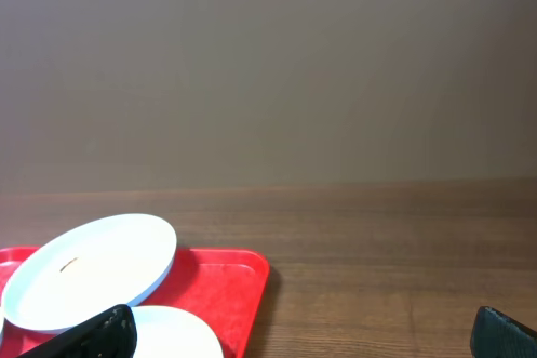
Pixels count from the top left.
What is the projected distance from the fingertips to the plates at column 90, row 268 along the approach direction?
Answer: 27.5 centimeters along the approach axis.
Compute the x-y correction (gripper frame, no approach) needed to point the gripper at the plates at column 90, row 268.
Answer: It's 26.3 centimeters left and 18.9 centimeters down.
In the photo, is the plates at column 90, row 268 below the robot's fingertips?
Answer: No.
